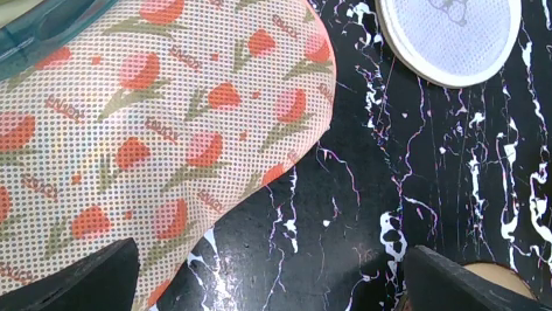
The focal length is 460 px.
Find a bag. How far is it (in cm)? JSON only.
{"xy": [126, 145], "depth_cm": 28.1}
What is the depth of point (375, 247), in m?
0.386
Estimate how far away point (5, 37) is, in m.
0.239
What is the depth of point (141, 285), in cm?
28.8
